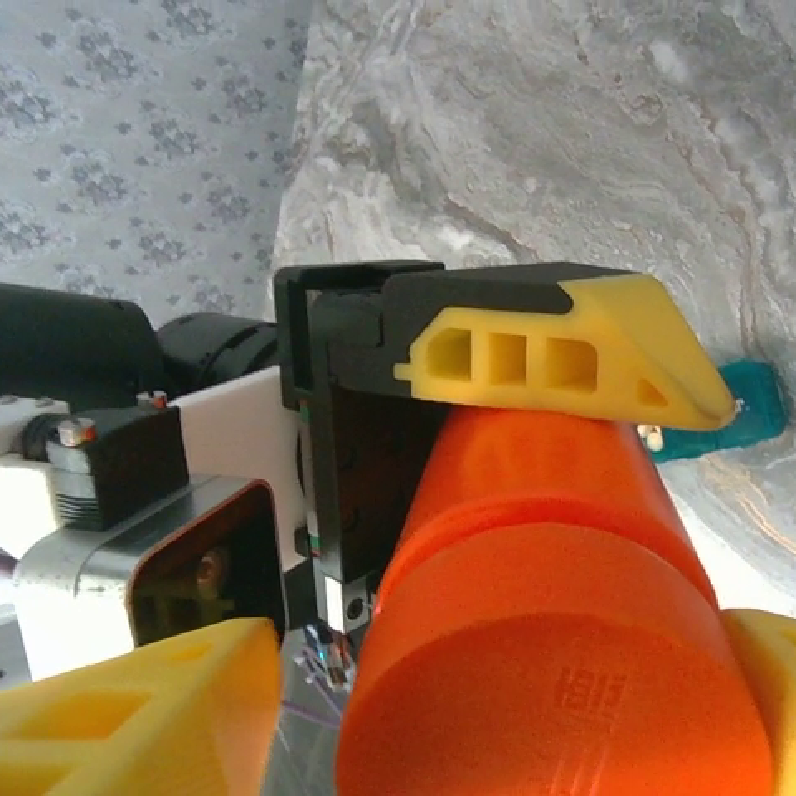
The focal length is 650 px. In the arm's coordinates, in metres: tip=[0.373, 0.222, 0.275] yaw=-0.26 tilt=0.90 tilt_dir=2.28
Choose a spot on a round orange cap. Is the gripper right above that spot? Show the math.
Round orange cap: at (536, 697)
Going straight down, the gripper lands at: (495, 643)
Gap right in the image ≈ 0.018 m
Gap up in the image ≈ 0.001 m
Image right, in the arm's axes = (cos(yaw), sin(yaw)) = (cos(-0.26), sin(-0.26)) = (0.966, -0.257)
Image up, in the arm's axes = (-sin(yaw), cos(yaw)) = (0.257, 0.966)
Move = gap right · image right + gap up · image up = 0.018 · (0.966, -0.257) + 0.001 · (0.257, 0.966) = (0.018, -0.004) m
Goal = tip + move = (0.373, 0.222) + (0.018, -0.004) = (0.391, 0.218) m
Distance to move = √(0.018² + (-0.004)²) = 0.018 m
Lined up (within 0.02 m)? 0.018 < 0.02, so yes
